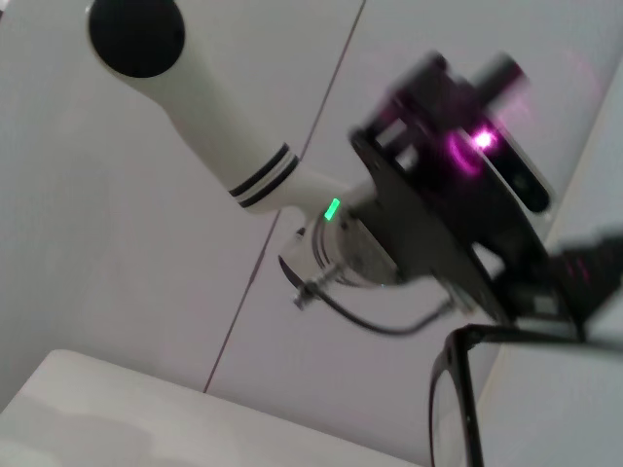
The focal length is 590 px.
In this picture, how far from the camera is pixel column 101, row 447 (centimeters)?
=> ~50.6 centimeters
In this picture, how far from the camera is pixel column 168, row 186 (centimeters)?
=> ~69.0 centimeters
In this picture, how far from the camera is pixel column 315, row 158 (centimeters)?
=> ~72.7 centimeters
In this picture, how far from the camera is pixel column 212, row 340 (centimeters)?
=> ~73.1 centimeters
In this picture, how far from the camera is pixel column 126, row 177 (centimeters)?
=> ~67.8 centimeters
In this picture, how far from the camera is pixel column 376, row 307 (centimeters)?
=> ~78.0 centimeters
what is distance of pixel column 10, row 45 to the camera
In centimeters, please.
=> ~63.1 centimeters
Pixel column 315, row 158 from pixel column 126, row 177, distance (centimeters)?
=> ~22.4 centimeters
